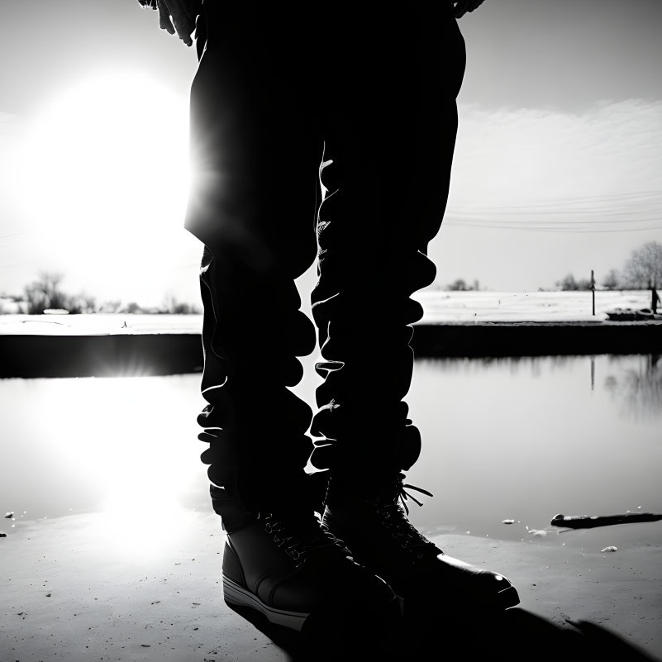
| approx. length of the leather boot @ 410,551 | 1.0 ft |
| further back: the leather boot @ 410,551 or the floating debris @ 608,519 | the floating debris |
